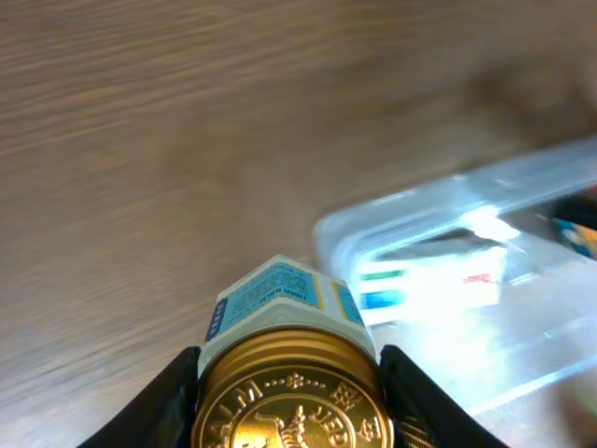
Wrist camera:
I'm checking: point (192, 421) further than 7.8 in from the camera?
Nope

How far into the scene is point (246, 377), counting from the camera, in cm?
I'd estimate 7.5 cm.

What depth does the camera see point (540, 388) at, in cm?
The depth is 41.5 cm.

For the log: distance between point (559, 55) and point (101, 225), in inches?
It's about 14.5 in.

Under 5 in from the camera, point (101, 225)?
Nope

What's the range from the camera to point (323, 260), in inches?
12.4 in from the camera.

